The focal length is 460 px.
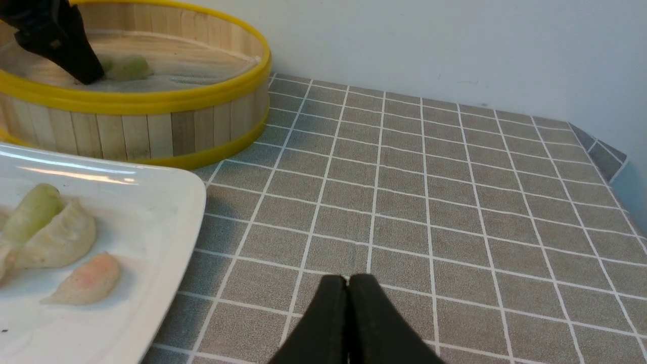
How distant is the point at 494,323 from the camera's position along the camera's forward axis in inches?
11.30

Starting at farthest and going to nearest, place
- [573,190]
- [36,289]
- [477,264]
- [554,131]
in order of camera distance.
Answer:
[554,131] → [573,190] → [477,264] → [36,289]

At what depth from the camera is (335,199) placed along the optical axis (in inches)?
15.11

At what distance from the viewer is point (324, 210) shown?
36.9 centimetres

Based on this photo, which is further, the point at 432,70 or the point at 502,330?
the point at 432,70

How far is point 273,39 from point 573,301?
1.475ft

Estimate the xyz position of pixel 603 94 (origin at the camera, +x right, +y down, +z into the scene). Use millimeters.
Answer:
(334, -118, 568)

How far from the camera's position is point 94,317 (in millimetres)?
262

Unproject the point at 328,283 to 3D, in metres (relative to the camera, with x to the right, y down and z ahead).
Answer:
(-0.001, 0.022, 0.109)

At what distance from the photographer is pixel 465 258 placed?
0.338 meters

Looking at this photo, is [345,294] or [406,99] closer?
[345,294]

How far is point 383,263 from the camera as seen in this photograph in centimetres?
32.5

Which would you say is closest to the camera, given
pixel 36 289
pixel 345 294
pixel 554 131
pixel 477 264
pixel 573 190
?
pixel 345 294

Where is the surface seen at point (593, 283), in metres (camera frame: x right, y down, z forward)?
(0.186, 0.067, 0.330)

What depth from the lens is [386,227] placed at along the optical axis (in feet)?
1.177

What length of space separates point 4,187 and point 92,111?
88 mm

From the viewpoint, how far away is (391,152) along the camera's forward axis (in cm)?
46.1

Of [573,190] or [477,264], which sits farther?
[573,190]

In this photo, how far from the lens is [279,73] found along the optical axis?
0.608 metres

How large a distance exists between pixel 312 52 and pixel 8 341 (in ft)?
1.483

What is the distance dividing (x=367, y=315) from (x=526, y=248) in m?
0.302

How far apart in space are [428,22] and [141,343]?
0.468 m
